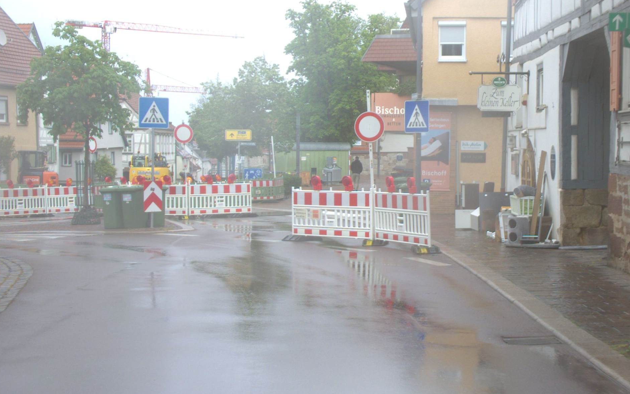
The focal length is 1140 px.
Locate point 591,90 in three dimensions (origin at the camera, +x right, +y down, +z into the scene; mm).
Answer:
(4845, -1863, 20037)

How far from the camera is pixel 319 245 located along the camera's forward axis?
73.9ft

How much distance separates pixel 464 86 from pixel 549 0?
11.8 m

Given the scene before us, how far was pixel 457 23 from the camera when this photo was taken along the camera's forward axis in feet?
112

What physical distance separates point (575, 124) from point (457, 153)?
14426 mm

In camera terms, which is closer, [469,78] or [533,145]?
[533,145]

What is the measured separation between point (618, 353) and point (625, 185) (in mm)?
7215

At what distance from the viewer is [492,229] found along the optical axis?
984 inches

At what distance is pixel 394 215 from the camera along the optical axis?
21.8m

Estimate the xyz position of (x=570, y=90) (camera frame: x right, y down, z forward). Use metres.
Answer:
(4.54, -1.88, 20.22)

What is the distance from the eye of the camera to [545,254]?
62.4 ft

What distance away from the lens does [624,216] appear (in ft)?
53.1

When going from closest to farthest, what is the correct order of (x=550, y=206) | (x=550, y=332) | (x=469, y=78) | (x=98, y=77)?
1. (x=550, y=332)
2. (x=550, y=206)
3. (x=98, y=77)
4. (x=469, y=78)

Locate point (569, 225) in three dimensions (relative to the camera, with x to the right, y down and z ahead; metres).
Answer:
(4.51, 0.49, 20.23)

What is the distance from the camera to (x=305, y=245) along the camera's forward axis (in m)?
22.7

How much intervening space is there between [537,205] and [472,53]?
13.8m

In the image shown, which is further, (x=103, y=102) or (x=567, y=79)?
(x=103, y=102)

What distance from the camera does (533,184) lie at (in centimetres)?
2420

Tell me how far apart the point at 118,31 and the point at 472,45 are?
452 inches

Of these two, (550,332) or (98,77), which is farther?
(98,77)

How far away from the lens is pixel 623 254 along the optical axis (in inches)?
637

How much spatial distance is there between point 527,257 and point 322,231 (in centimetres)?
452

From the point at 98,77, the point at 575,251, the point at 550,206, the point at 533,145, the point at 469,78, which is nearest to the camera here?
the point at 575,251
